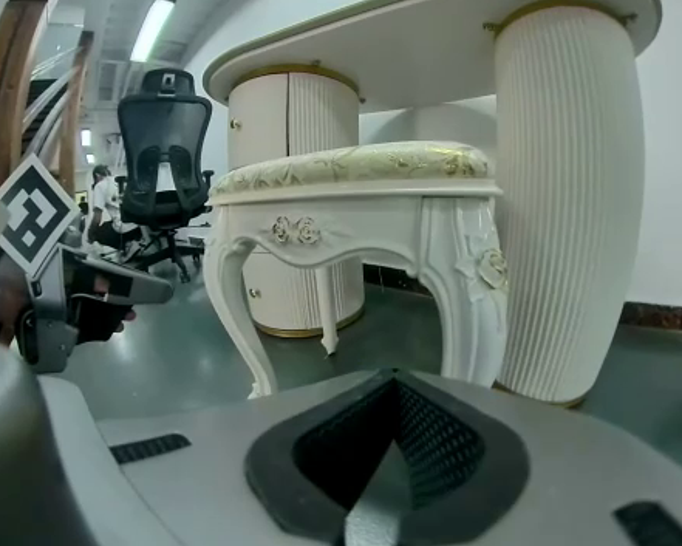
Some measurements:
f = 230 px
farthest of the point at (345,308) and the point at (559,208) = point at (345,308)
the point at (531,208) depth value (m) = 0.259
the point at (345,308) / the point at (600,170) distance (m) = 0.659
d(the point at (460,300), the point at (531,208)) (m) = 0.252
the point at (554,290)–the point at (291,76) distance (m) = 0.696
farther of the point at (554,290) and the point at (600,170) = point at (554,290)
